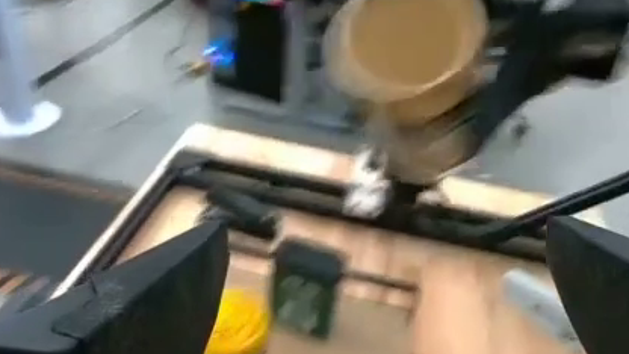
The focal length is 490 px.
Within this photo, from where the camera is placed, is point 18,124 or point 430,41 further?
point 18,124

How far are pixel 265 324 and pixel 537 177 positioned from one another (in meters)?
2.272

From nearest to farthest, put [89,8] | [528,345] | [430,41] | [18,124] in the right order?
[430,41]
[528,345]
[18,124]
[89,8]

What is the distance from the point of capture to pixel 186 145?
0.892 meters

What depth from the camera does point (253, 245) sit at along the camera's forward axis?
2.376ft

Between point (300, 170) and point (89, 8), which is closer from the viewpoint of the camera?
point (300, 170)

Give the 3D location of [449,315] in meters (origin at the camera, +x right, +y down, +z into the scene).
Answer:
(0.182, 0.185, 0.655)

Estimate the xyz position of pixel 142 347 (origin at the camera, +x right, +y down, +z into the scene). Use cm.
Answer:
(-2.4, 2.4, 7.3)

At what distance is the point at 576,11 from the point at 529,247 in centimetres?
60.3

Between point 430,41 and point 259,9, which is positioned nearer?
point 430,41

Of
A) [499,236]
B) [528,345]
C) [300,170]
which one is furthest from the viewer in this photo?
[300,170]

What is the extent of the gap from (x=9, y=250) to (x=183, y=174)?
48.16 inches

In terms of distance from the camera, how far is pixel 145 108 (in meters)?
2.551

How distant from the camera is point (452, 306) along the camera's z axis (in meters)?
0.667

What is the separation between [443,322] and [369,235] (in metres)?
0.179

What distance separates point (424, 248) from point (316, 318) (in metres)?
0.369

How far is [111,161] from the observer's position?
2157 millimetres

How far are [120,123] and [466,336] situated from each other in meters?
2.159

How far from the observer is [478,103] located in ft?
0.754

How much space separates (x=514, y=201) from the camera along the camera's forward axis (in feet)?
2.796

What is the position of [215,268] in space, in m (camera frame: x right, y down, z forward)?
(-0.019, 0.018, 0.098)

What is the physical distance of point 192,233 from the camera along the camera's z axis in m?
0.099

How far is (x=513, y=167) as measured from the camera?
7.712 ft
